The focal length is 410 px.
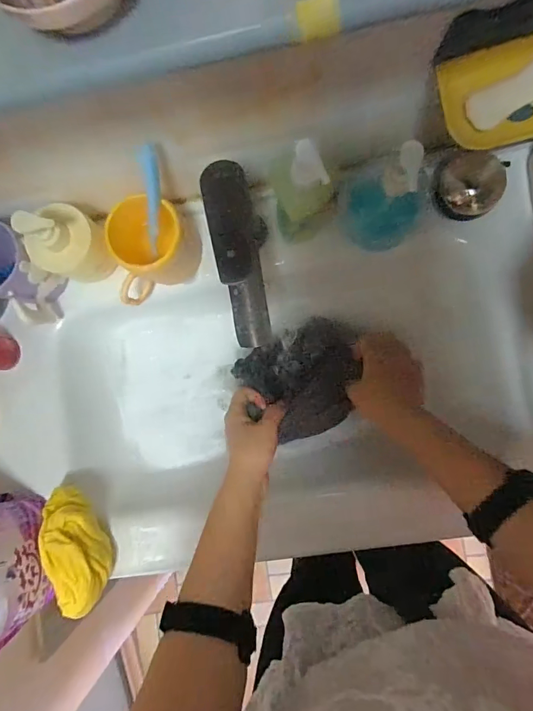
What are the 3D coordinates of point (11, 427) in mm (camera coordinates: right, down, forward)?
(-355, 101, 572)

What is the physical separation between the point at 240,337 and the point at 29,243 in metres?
0.268

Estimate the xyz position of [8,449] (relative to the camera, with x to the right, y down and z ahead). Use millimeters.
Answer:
(-356, 130, 568)

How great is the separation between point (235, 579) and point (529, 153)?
1.961 feet

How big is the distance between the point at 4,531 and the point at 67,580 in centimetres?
9.4

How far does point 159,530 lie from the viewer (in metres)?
0.592

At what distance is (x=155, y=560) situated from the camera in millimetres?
566

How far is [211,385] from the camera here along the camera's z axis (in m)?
0.653

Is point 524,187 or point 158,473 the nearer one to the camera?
point 524,187

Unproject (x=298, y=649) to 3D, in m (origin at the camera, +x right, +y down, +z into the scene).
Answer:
(0.032, 0.295, 0.412)

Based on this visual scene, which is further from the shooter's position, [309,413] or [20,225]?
[309,413]

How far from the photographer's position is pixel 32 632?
0.695m

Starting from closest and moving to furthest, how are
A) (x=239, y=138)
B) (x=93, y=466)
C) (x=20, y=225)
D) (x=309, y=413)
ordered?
1. (x=20, y=225)
2. (x=239, y=138)
3. (x=309, y=413)
4. (x=93, y=466)

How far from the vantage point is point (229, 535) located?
1.307ft

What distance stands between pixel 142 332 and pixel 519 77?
1.790ft

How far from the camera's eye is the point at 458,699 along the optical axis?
0.251m

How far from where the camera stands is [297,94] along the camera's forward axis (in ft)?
1.420

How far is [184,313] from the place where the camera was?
654 mm

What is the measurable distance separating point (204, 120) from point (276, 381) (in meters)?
0.313

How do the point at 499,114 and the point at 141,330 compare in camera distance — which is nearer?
the point at 499,114

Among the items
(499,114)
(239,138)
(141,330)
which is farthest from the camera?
(141,330)

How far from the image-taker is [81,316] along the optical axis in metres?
0.592

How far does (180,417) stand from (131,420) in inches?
2.87
